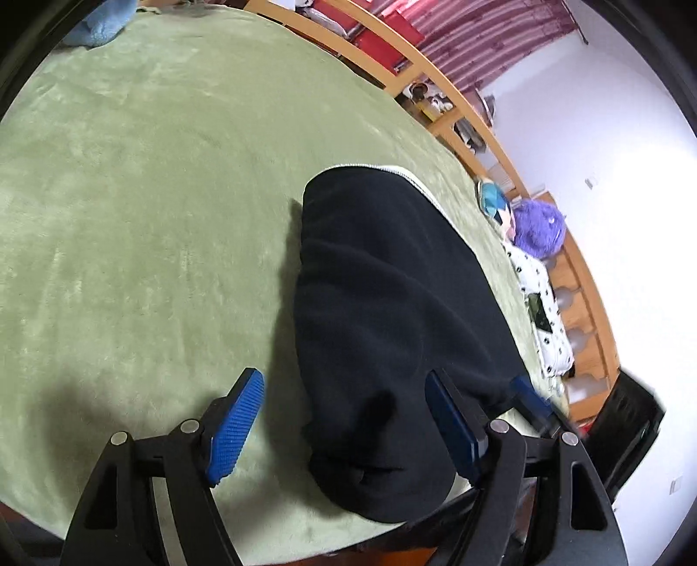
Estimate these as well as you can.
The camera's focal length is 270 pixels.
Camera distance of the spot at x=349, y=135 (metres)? I'd estimate 0.454 m.
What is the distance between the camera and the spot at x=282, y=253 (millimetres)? Around 236 mm.
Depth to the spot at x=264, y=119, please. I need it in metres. It's roughly 0.304 m from the lens.
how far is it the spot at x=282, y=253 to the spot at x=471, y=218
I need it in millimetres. They're about 800 mm apart.
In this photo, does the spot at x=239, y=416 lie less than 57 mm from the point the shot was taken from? No
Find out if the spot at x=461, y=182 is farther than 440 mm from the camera Yes
